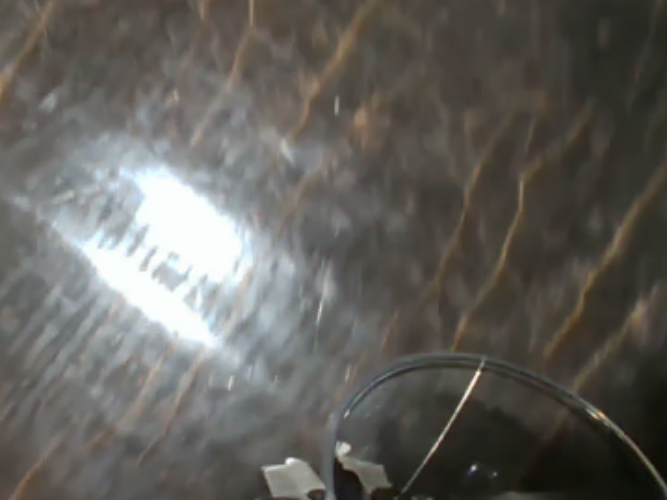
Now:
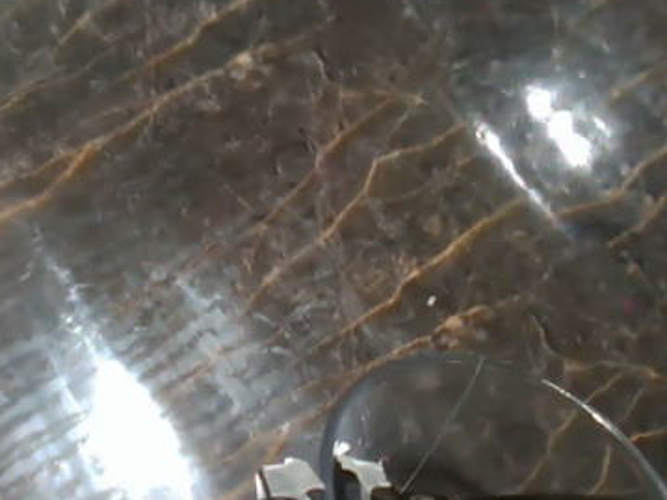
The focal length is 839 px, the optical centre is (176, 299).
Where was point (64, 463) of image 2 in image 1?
[82, 356]
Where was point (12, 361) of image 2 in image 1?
[11, 289]
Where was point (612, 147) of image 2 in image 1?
out of view
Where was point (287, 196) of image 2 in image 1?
[188, 55]
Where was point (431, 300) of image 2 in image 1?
[341, 104]
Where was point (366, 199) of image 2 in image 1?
[258, 34]
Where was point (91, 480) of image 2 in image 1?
[110, 359]
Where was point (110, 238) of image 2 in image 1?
[51, 154]
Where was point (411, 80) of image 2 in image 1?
out of view
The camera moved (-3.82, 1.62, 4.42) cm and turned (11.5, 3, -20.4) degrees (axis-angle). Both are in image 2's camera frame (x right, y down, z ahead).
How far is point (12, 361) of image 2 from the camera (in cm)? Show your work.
In image 1: (11, 289)
Lens distortion: small
With the camera's turn undone = (11, 289) rotated by (-11.5, -3, 20.4) degrees = (-52, 390)
Disparity in x = -52 − 12 = -64 px
Pixels from centre = -52 − 176 = -228 px
Depth = (focal length × move right − pixels from centre × move ahead) / disparity = (839 × (-3.82) − (-228) × 4.42) / (-64) = (-3204.98 − (-1007.76)) / (-64) = -2197.22 / (-64) = 34.3 cm
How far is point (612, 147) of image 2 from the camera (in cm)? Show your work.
In image 1: out of view, so can't triangulate
Estimated depth ≈ 36.5 cm
